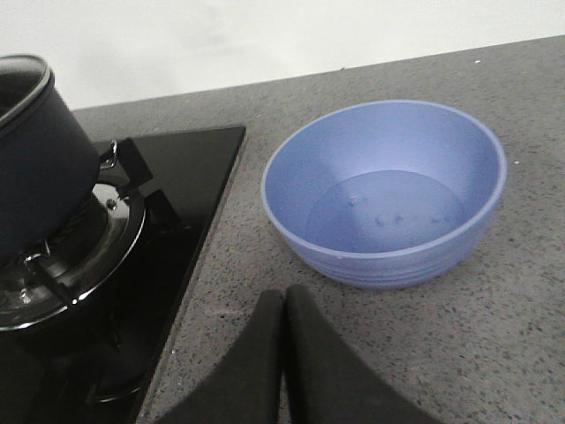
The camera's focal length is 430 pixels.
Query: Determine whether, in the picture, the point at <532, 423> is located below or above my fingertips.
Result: Below
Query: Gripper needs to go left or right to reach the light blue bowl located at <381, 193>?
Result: Right
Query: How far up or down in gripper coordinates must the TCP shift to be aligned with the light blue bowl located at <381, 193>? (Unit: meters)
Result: Down: 0.040 m
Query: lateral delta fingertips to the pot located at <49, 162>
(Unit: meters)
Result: Left: 0.164 m
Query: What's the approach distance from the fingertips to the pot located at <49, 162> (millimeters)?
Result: 201 mm
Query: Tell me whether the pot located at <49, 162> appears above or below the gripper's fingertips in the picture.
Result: Above
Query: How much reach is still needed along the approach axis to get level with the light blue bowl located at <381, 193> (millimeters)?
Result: 215 mm
